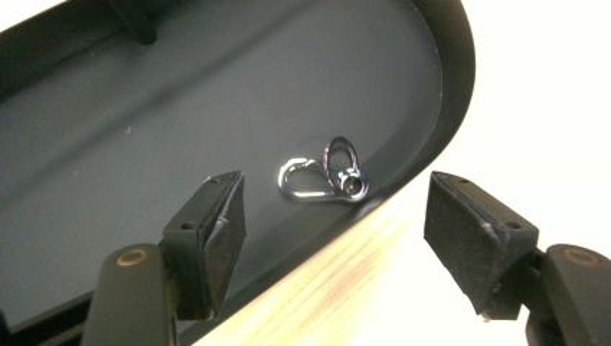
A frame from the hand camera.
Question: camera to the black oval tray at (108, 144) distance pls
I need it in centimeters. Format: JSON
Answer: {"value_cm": 16.2}

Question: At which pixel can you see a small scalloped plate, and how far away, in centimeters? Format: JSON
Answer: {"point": null, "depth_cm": null}

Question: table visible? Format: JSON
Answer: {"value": true}

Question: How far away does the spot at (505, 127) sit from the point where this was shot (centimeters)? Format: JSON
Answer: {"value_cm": 19.4}

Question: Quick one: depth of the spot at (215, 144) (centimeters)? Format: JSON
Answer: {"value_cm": 16.9}

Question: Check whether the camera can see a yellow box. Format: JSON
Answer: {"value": false}

